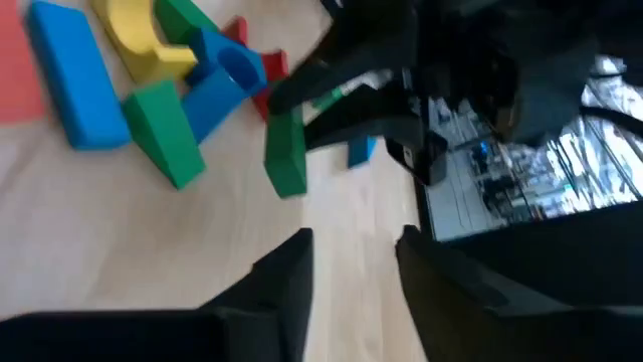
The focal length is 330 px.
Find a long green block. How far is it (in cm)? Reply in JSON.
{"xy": [284, 162], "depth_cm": 14.6}
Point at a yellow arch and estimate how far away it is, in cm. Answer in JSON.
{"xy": [157, 61], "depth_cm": 19.3}
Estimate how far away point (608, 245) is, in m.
1.151
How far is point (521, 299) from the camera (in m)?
0.062
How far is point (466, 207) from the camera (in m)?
4.086
